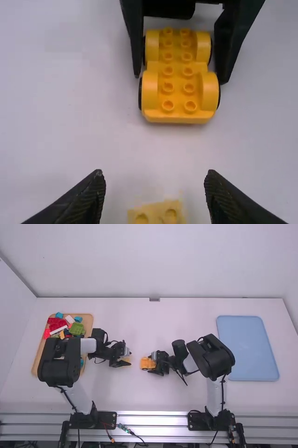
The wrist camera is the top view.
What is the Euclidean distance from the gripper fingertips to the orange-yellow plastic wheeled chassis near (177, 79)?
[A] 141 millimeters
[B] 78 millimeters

B

